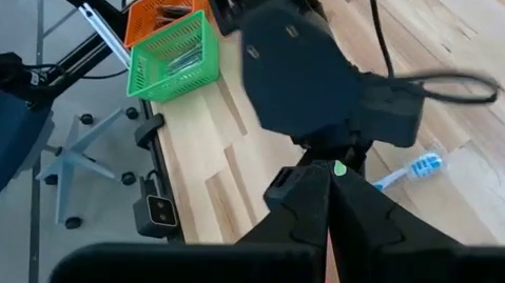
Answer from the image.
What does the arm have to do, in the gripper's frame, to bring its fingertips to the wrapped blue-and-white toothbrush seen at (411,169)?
right 11.2 cm / down 12.5 cm / forward 22.6 cm
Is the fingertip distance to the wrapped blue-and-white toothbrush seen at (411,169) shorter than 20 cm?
no
